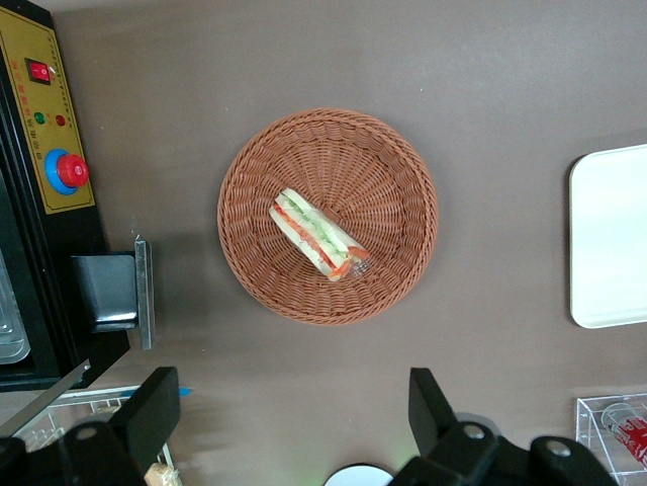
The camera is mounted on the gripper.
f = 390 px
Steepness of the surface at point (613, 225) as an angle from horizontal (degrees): 1
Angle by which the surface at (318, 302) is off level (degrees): 51
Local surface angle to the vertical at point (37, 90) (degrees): 1
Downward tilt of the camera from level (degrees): 75
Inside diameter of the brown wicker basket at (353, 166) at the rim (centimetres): 27
